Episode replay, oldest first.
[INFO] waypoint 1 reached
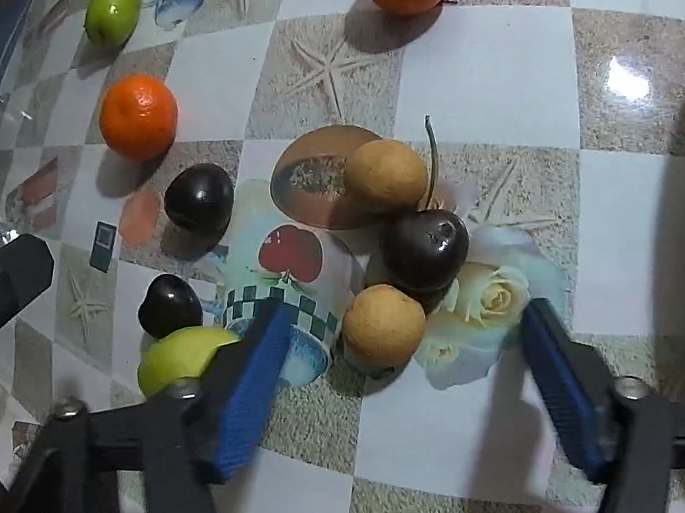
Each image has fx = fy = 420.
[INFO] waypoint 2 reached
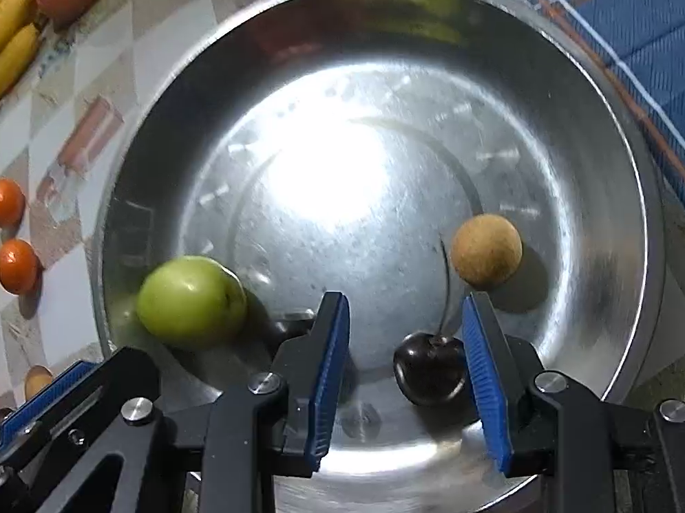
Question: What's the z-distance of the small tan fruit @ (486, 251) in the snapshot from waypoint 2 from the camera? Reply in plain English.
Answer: Around 14 cm.

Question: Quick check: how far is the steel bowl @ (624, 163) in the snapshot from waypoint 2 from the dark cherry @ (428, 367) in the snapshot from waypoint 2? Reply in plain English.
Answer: They're about 10 cm apart.

